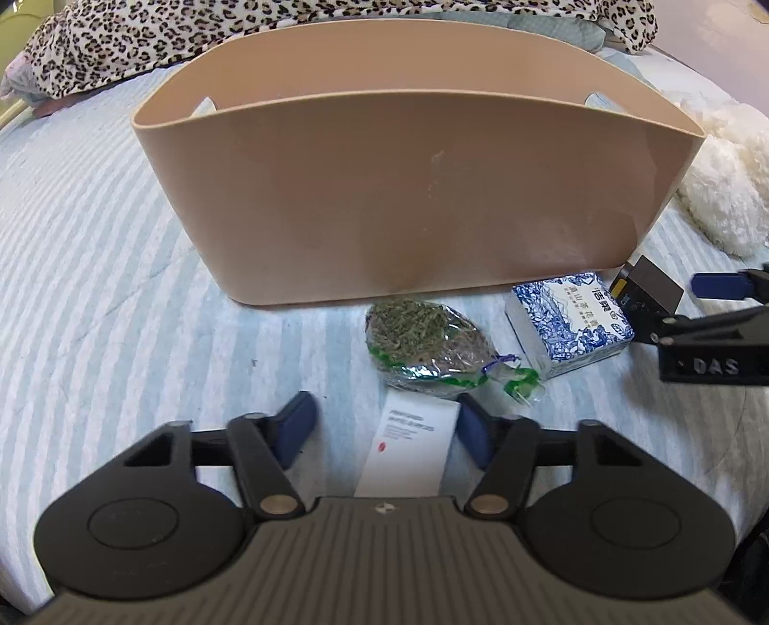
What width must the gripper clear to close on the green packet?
Best guess: 3.5 cm.
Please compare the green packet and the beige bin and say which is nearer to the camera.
Should be the beige bin.
